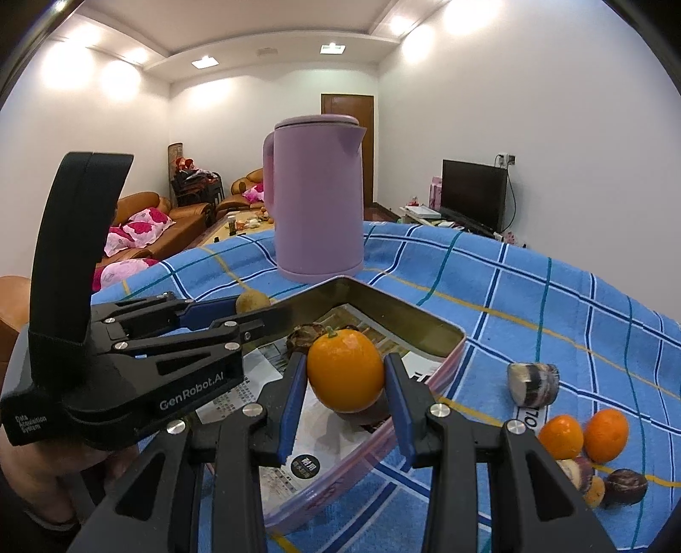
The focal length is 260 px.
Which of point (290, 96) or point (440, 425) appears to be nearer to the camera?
point (440, 425)

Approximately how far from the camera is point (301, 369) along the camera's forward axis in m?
0.11

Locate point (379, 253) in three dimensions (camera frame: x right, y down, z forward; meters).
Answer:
(0.059, -0.066, 0.428)

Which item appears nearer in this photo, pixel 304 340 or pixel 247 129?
pixel 304 340

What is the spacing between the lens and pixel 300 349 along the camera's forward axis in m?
0.22

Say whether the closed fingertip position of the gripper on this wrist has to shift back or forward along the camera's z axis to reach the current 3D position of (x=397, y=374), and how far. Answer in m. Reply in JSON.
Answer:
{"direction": "back", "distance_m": 0.030}

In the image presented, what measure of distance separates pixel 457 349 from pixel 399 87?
386.5 cm

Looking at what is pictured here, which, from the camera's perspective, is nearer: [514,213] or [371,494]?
[371,494]

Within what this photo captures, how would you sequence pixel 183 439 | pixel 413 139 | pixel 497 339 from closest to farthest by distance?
pixel 183 439 < pixel 497 339 < pixel 413 139

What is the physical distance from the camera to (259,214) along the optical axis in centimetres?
200.2

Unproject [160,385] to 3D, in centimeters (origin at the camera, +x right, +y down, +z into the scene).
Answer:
(-6.3, 3.2, 7.0)

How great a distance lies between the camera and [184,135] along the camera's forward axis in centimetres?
319.0

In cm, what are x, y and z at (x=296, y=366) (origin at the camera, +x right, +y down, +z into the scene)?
(-2.0, 3.1, 10.7)

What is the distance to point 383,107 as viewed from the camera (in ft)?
11.09

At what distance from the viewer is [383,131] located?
3551 millimetres

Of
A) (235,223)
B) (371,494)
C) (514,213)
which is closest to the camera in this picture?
(371,494)

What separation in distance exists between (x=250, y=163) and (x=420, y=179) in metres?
2.72

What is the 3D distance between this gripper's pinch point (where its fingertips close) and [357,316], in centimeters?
15.5

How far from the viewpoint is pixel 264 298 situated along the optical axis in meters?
0.18

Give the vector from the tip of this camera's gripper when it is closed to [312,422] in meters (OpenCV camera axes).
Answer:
(-0.024, 0.057, 0.044)

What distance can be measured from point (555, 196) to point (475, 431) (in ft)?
5.44

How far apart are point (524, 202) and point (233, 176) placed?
13.323 feet

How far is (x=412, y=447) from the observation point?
6.6 centimetres

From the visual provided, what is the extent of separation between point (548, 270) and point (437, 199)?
2193mm

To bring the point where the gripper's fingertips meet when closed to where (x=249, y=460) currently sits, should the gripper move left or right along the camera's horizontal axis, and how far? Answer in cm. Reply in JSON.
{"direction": "left", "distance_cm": 2.7}

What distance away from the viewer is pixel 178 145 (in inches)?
126.19

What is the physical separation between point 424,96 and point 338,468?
322.9cm
